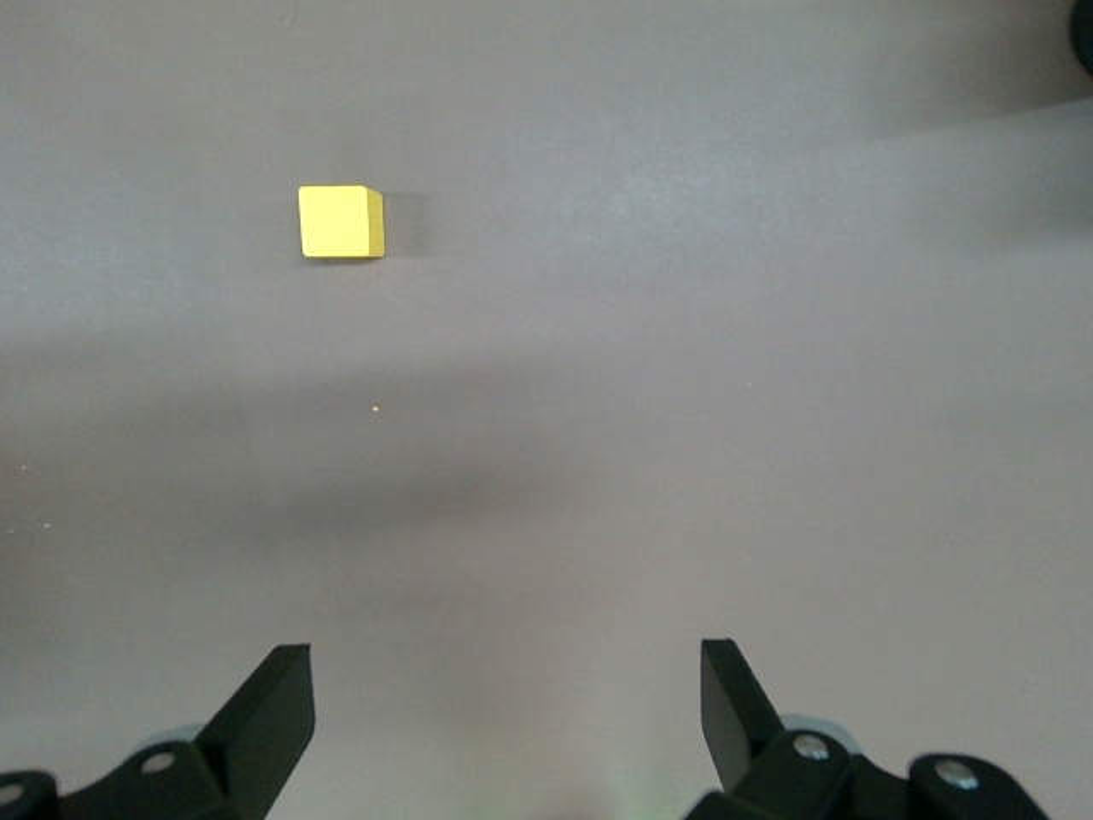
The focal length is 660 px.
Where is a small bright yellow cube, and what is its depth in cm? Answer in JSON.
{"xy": [339, 214], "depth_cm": 47.2}
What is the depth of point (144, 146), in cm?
51.1
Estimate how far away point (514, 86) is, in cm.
50.1
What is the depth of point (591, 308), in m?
0.54
